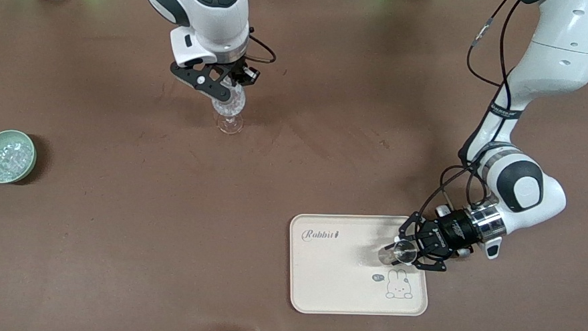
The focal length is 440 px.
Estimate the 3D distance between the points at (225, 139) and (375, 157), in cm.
37.9
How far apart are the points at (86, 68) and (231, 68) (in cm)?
58.9
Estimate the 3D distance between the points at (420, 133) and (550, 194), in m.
0.322
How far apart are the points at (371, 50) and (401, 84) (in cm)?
12.6
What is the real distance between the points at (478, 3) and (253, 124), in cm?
74.6
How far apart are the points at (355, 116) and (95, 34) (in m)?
0.754
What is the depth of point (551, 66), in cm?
75.5
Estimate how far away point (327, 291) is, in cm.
99.4
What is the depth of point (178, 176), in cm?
110.2
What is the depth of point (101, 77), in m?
1.203
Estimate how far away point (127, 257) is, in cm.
103.6
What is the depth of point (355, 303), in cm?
98.1
